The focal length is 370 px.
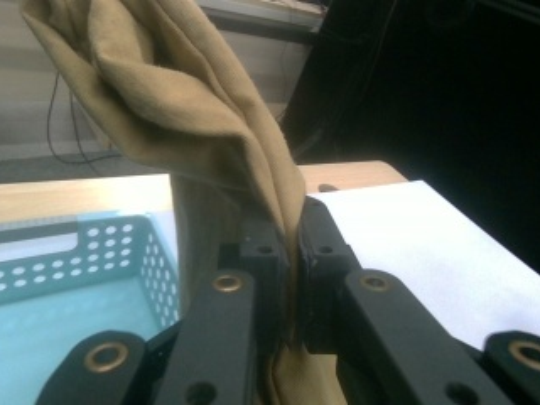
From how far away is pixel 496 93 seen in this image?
1.179m

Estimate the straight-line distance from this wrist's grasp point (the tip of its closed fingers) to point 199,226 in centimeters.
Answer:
3.4

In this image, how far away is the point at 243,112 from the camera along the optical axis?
0.094 metres

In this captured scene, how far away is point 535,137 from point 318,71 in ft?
2.763

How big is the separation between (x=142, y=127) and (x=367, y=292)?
67 millimetres

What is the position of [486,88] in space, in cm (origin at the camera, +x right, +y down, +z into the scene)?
(68.4, -36.1, 120.1)

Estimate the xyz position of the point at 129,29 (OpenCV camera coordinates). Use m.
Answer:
(-0.035, -0.043, 0.088)

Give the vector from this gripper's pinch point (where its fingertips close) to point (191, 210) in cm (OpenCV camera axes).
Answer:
(-3.1, -0.5, 2.1)

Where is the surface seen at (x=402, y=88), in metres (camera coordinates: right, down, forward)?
(0.508, -0.439, 1.445)

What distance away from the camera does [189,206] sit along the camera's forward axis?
13.5cm

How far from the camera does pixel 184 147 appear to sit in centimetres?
9.4

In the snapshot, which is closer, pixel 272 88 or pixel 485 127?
pixel 485 127

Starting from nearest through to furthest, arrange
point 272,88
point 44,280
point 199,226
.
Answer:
1. point 199,226
2. point 44,280
3. point 272,88

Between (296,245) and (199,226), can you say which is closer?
(296,245)

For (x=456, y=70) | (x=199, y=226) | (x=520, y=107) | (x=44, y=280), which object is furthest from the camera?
(x=456, y=70)

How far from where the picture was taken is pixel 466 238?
0.672m

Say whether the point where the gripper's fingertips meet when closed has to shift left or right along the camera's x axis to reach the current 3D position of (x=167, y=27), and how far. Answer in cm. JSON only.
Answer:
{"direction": "left", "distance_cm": 2.7}

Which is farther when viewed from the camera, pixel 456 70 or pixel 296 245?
pixel 456 70

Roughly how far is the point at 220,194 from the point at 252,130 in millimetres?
25

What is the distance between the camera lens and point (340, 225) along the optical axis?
57.4 centimetres

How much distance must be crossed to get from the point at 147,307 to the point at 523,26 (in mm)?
1299

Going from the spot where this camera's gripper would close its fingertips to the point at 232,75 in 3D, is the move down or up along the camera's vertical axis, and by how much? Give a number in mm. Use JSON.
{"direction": "up", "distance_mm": 40}

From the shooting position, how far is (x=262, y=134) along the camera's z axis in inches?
3.76

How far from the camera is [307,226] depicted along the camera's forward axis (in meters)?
0.093

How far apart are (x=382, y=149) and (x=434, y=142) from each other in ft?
0.752

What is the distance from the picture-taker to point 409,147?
4.703 ft

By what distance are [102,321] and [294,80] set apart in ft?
5.698
